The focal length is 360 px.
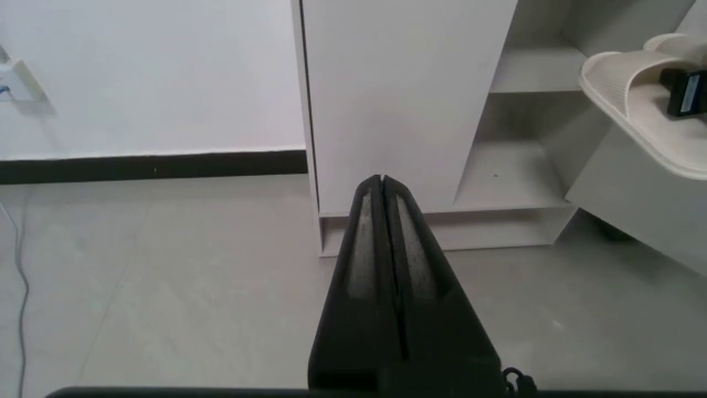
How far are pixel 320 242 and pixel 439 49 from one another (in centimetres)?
33.8

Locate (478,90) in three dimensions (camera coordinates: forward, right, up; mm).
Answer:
(397, 144, 123)

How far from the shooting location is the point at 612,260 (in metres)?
0.638

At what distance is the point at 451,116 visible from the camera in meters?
0.421

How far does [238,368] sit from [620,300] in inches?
24.52

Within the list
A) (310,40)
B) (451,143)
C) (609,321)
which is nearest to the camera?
(310,40)

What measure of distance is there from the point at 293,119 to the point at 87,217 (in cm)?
42.3

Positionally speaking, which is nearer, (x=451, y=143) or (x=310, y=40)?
(x=310, y=40)

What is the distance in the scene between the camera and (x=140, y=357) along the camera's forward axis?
514mm

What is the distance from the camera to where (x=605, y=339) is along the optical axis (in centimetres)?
54.7

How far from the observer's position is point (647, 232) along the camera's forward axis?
483mm

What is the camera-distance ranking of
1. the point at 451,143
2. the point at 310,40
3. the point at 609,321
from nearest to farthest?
the point at 310,40 → the point at 451,143 → the point at 609,321

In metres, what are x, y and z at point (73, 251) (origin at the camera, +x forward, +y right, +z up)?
(0.622, -0.480, -0.088)

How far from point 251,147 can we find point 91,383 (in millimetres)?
436

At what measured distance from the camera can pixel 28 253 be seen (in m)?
0.619

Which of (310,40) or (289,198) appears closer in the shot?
(310,40)

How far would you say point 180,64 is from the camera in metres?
0.568

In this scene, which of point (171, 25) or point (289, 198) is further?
point (289, 198)

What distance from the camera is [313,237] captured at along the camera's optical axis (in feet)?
2.120

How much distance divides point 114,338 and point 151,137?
344mm

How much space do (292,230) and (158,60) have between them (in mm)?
348

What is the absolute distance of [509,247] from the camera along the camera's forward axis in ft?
2.137

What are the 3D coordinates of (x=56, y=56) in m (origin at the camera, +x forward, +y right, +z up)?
(0.550, -0.448, 0.221)
